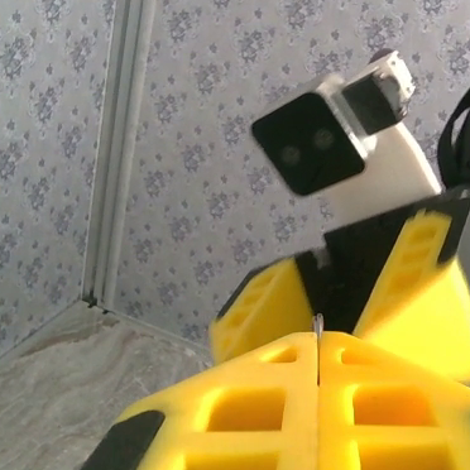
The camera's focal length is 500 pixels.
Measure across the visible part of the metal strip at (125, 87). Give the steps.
Actual size ~ 5.0 cm
Opposite edges: (107, 85), (140, 90)
Apparent size = sqrt((140 - 107)**2 + (90 - 85)**2) = 33 px
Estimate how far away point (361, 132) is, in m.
0.203
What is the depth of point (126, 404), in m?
0.675
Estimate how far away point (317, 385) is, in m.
0.070
